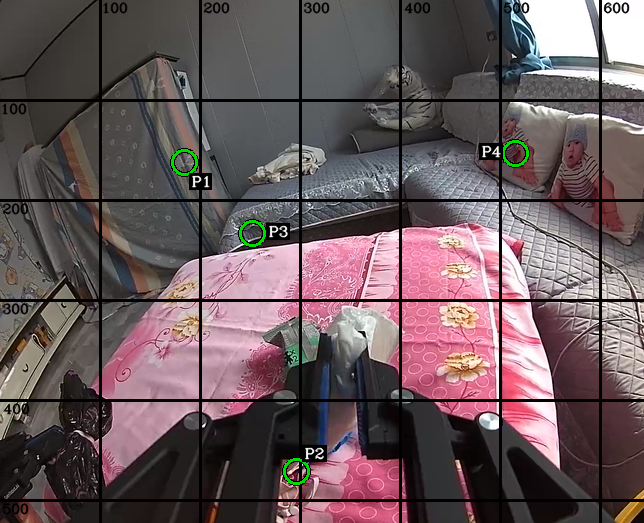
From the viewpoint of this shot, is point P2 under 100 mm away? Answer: no
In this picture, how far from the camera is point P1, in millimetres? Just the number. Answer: 1716
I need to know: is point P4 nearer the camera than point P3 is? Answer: yes
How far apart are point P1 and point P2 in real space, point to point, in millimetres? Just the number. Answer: 1950
